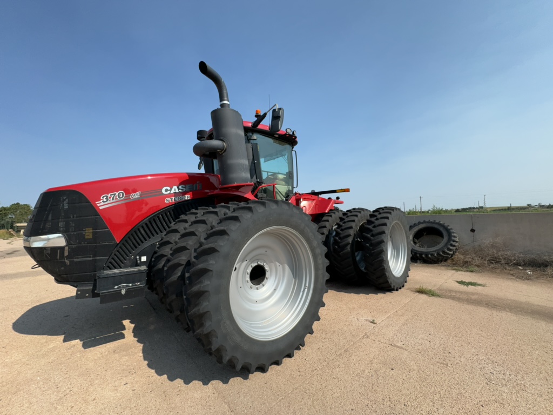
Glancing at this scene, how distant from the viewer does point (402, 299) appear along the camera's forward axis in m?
3.58

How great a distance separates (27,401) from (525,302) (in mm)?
5086

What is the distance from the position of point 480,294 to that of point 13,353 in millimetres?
5472

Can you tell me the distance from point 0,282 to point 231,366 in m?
6.39

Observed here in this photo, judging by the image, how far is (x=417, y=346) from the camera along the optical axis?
232 centimetres

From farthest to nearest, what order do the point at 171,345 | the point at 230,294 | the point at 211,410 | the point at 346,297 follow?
1. the point at 346,297
2. the point at 171,345
3. the point at 230,294
4. the point at 211,410

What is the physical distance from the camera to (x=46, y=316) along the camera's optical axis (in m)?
3.35

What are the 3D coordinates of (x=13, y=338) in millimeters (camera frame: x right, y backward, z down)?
(-2734, -2719, 1363)

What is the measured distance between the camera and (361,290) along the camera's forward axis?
13.1ft

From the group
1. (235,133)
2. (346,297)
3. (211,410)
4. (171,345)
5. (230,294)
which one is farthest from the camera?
(346,297)

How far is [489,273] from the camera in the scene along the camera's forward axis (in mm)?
4941

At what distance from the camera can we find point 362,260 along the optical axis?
13.7ft

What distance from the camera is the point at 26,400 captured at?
1781 mm

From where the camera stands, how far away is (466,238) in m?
6.44

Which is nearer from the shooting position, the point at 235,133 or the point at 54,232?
the point at 54,232

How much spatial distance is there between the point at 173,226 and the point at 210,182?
2.75 ft

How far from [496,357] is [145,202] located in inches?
133

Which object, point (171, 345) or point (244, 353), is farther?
point (171, 345)

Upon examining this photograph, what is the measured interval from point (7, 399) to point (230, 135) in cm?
274

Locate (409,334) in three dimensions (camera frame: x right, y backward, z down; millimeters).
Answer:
(1288, -2527, 1230)

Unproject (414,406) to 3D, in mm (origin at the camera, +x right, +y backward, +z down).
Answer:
(861, -1631, 1242)

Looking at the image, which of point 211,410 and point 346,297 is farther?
point 346,297

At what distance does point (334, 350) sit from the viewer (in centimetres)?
229
